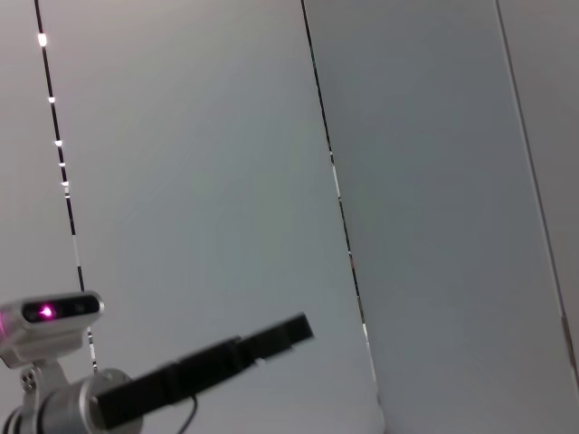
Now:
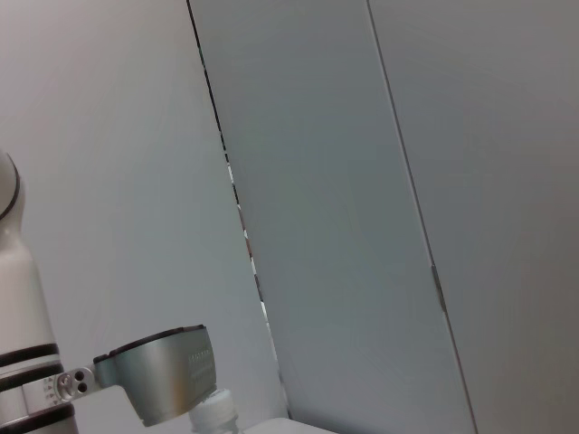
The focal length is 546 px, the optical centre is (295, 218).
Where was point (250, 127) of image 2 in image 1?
[364, 146]
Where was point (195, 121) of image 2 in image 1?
[309, 137]
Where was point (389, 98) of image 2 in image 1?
[525, 131]
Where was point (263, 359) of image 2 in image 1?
[362, 380]
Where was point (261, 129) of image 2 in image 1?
[375, 149]
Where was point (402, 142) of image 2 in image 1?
[536, 180]
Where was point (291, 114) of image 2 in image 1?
[410, 137]
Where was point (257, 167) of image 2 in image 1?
[369, 187]
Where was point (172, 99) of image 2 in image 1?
[288, 114]
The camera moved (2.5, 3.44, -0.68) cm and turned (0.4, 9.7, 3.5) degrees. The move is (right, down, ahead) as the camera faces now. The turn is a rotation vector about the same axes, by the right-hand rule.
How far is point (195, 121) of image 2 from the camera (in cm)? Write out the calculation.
Same point in image 1: (309, 137)
Lens distortion: small
Without the rotation = (309, 137) rotated by (-0.4, -9.7, -3.5) degrees = (211, 142)
Parallax in y = 142 - 121 = 21 px
Pixels from centre = 142 - 218 = -76 px
Depth = (focal length × move down - pixels from centre × move ahead) / parallax = (546 × 3.44 - (-76) × (-0.68)) / 21 = (1878.24 - 51.68) / 21 = 1826.56 / 21 = 87.0 cm
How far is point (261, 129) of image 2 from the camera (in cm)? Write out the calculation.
Same point in image 1: (375, 149)
Lens distortion: small
Without the rotation = (375, 149) rotated by (-0.4, -9.7, -3.5) degrees = (278, 152)
Parallax in y = 152 - 129 = 23 px
Pixels from centre = 152 - 218 = -66 px
Depth = (focal length × move down - pixels from centre × move ahead) / parallax = (546 × 3.44 - (-66) × (-0.68)) / 23 = (1878.24 - 44.88) / 23 = 1833.36 / 23 = 79.7 cm
